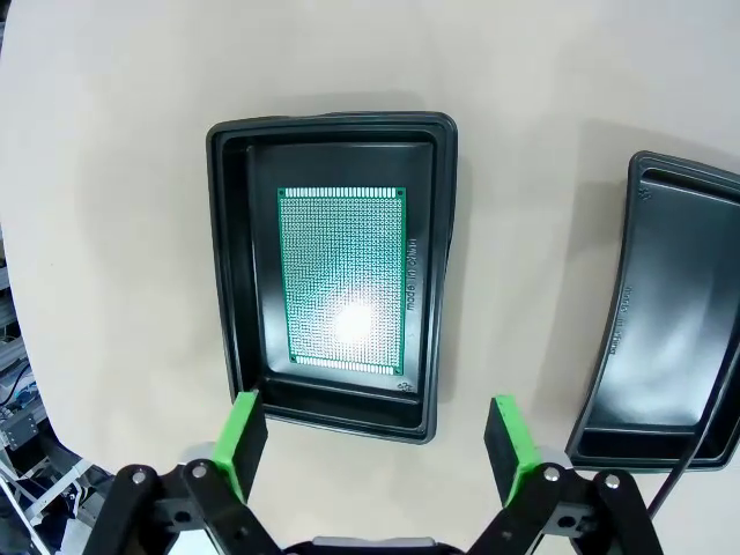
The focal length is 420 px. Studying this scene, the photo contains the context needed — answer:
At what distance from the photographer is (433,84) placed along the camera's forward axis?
0.21 meters

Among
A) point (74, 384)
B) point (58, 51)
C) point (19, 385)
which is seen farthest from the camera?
point (19, 385)

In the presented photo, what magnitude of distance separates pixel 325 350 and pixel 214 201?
0.12m

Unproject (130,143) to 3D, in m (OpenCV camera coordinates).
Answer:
(-0.183, -0.111, 0.266)

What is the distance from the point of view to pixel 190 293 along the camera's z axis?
0.29m

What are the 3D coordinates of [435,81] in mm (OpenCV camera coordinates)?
(37, -115, 207)

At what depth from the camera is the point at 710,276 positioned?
0.639ft

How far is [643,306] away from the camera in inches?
8.35

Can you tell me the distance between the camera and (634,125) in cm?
18.5

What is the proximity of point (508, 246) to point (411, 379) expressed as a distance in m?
0.11

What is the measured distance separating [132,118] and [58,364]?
30.6 centimetres

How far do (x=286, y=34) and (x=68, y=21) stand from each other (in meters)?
0.24

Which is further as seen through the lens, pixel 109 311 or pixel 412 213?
pixel 109 311

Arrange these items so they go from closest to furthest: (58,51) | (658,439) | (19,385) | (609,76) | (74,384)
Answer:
(609,76)
(658,439)
(58,51)
(74,384)
(19,385)

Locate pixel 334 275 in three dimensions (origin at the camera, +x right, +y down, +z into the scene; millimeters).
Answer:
(-21, -8, 256)

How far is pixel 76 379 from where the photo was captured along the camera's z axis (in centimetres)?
37.3

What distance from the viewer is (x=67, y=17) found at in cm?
24.5

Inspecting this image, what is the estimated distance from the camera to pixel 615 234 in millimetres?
207

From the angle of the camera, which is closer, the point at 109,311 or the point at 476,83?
the point at 476,83

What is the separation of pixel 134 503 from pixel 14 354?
5.187 ft

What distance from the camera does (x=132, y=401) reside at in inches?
13.88

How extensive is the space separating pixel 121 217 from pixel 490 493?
0.36m

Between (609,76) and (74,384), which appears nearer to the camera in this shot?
(609,76)
